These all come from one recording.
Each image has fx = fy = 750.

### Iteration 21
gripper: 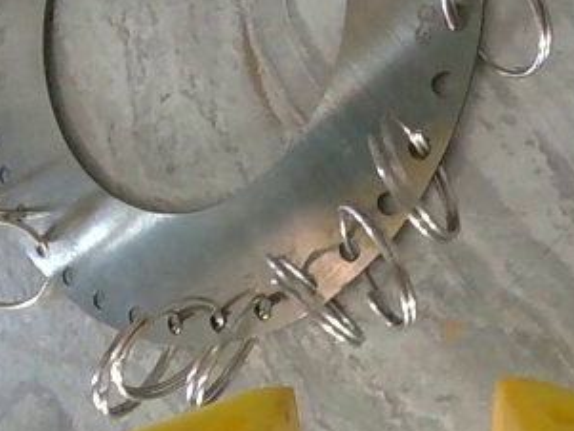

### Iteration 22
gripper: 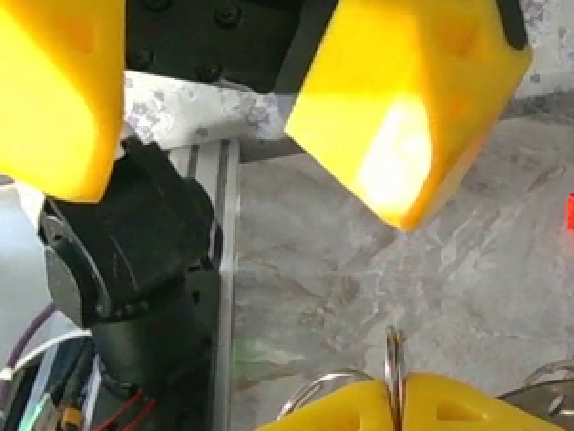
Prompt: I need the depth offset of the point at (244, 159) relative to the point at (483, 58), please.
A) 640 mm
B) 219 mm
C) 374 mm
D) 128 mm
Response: A

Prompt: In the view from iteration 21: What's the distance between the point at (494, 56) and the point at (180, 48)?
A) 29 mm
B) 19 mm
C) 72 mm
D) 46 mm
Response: C

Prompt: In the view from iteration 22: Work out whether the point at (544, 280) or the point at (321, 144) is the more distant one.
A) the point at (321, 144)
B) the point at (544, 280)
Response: B

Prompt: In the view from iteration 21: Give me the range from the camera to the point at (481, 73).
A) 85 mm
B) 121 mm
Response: B

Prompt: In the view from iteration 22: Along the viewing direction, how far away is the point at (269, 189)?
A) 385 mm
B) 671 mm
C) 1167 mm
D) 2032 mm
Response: B

